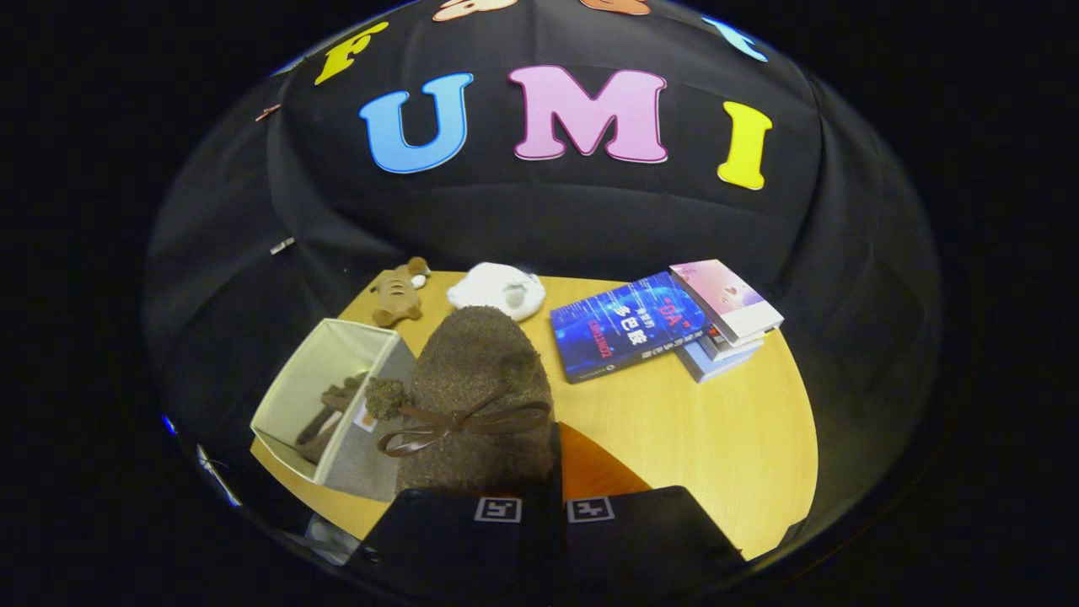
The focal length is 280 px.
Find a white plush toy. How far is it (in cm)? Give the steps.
Position in the image: (496, 285)
Endpoints: (458, 281), (542, 299)
Apparent span = sqrt((542 - 458)^2 + (299 - 281)^2) = 86 px
Real span ≈ 17.3 cm
Depth = focal length * real span / apparent span = 280 * 17.3 / 86 = 56.3 cm
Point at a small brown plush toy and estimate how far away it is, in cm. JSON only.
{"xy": [399, 300], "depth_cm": 58.8}
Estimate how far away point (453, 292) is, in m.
0.526
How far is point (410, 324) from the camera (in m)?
0.601
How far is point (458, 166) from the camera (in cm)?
58.0
